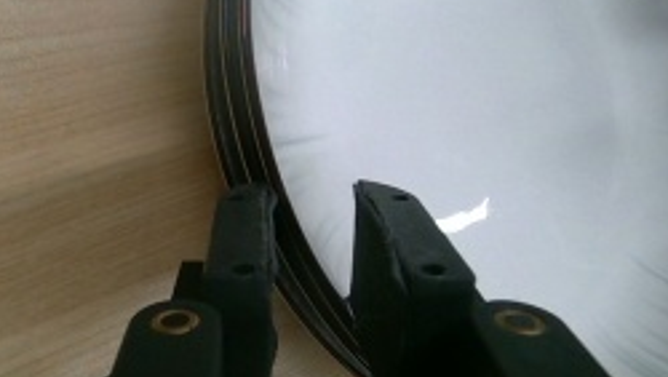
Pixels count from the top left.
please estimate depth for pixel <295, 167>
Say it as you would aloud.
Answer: Seven inches.
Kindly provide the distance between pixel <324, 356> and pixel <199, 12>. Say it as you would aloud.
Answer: Four inches.
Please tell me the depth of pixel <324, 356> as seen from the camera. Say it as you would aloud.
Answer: Seven inches.
